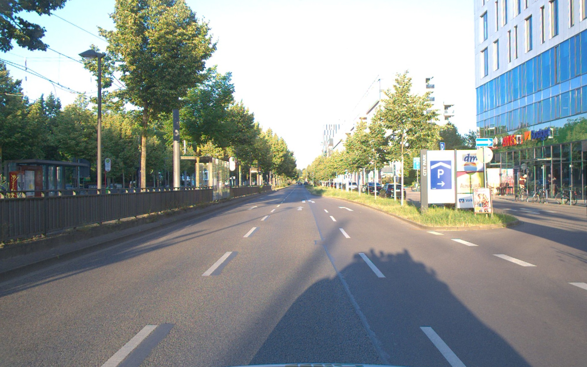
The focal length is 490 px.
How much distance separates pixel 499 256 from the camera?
9972 millimetres

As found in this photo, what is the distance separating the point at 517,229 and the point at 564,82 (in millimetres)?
24634

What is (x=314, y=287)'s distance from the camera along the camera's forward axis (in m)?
7.37

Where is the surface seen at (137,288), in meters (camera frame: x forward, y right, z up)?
(7.04, -2.29, -1.47)

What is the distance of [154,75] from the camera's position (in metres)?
17.9

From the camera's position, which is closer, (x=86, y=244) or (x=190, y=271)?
(x=190, y=271)

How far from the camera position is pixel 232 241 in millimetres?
12853

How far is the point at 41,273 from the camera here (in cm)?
828

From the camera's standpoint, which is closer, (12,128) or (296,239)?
(296,239)

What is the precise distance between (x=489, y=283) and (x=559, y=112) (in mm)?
33054

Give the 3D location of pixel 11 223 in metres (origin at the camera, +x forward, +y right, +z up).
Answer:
(8.99, -5.22, -0.75)

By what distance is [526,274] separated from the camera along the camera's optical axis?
26.7 ft

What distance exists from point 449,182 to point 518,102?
24830 mm

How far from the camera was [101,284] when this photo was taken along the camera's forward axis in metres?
7.32

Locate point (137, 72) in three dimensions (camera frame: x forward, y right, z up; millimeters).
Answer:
(17769, -5777, 3714)

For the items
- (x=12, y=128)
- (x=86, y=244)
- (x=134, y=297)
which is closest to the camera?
(x=134, y=297)

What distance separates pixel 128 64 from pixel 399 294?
1426cm

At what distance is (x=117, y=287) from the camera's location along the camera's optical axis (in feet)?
23.3

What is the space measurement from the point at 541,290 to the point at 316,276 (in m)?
3.35

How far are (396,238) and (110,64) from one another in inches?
493

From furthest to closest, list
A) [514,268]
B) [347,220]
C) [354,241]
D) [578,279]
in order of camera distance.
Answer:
1. [347,220]
2. [354,241]
3. [514,268]
4. [578,279]

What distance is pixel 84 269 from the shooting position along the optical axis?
28.3 feet

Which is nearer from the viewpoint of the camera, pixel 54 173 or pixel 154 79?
pixel 154 79
